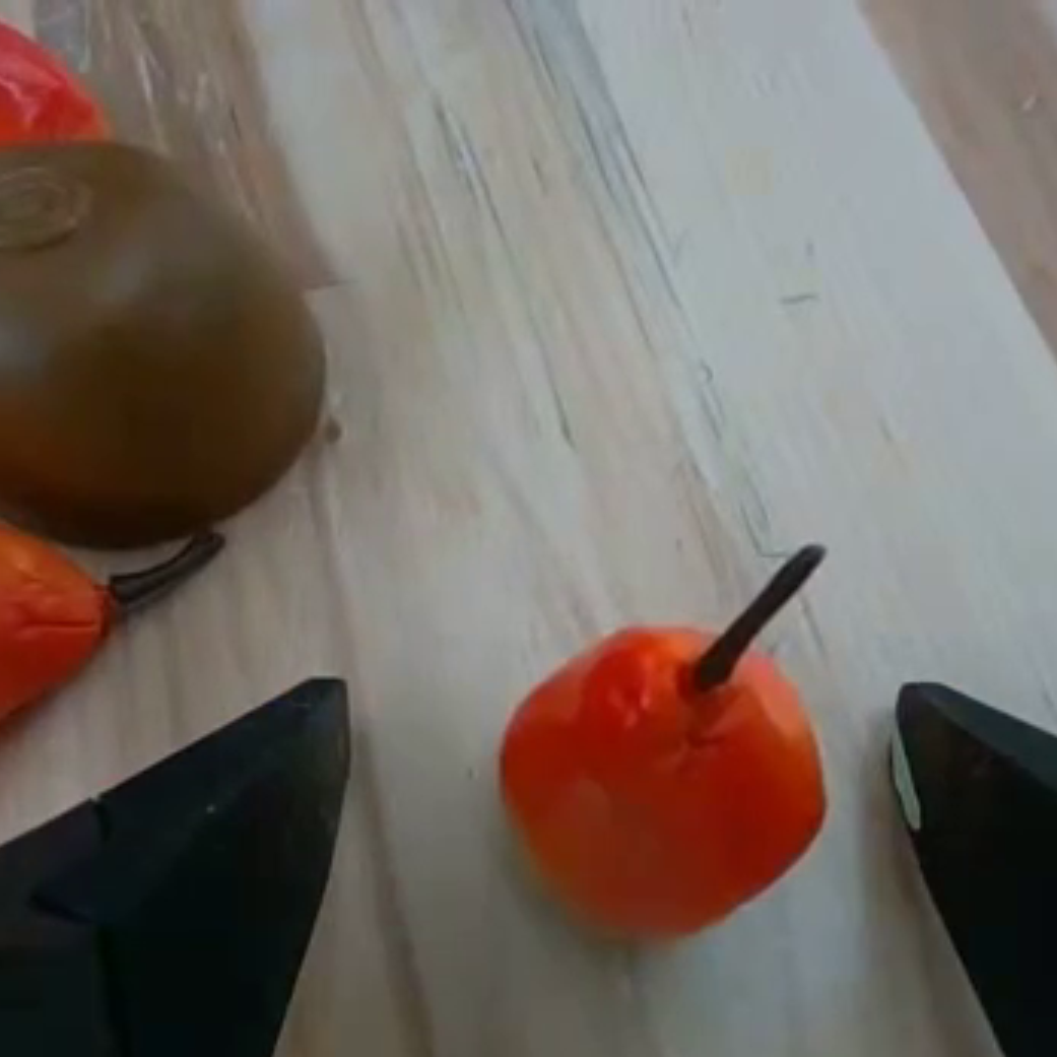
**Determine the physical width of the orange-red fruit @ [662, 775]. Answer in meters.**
0.029 m

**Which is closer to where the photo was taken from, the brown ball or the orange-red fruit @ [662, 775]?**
the orange-red fruit

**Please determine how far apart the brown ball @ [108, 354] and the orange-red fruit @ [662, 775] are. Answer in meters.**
0.074 m

